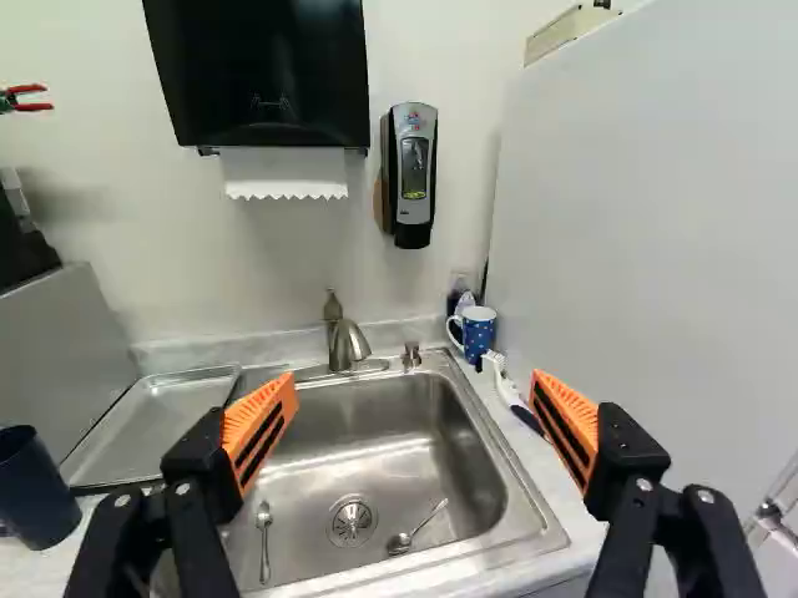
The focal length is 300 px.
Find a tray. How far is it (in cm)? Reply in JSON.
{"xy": [120, 454], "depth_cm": 52.6}
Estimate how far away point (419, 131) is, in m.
0.576
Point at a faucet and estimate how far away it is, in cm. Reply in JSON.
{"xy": [347, 345], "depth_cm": 53.2}
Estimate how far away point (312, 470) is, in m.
0.707
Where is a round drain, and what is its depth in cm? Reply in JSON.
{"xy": [353, 522], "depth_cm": 61.5}
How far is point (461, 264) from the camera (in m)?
0.800
